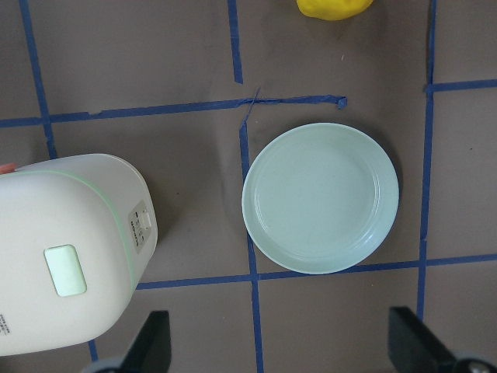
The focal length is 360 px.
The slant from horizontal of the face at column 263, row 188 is 14°.
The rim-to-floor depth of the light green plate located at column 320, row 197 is 14 mm.
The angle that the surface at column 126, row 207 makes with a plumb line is 4°.
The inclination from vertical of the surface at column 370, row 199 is 79°.
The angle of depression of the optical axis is 76°.
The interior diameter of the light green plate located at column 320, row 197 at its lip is 188 mm.
